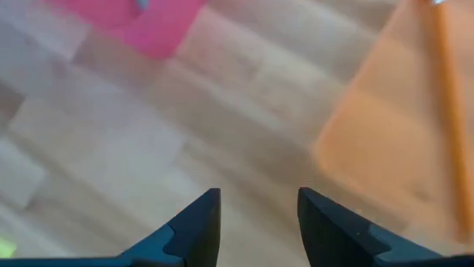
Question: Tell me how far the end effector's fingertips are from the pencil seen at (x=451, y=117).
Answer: 0.174 m

